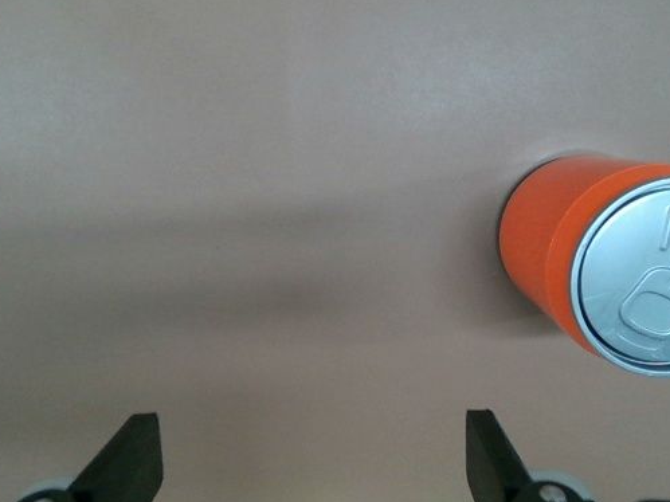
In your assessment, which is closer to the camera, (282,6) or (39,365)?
(282,6)

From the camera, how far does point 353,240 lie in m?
0.621

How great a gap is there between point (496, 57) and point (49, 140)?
529 mm

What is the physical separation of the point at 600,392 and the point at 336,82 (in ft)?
1.634

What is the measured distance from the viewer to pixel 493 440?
13.0 centimetres

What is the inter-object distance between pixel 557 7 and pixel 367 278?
371mm

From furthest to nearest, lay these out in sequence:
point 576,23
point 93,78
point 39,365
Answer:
1. point 39,365
2. point 93,78
3. point 576,23

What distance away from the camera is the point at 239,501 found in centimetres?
71.6

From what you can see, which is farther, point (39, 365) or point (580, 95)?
point (39, 365)

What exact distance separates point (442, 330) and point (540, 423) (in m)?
0.178

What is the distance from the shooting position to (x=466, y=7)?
552 mm

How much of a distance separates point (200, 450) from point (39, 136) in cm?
44.5

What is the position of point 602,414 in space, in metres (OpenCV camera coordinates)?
(0.337, 0.205, 0.649)

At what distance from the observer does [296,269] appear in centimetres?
63.4

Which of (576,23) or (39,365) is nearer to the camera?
(576,23)

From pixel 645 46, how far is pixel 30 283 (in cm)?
78.0

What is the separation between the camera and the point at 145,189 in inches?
24.62

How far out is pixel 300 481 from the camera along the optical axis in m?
0.702

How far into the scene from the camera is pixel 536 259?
0.480 metres

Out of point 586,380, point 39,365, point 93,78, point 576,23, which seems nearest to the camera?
point 576,23

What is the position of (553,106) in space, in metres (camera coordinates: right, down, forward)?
(0.246, -0.162, 0.569)

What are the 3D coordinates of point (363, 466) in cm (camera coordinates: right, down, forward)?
(3.7, 28.2, 69.0)

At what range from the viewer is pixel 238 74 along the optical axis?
586 mm
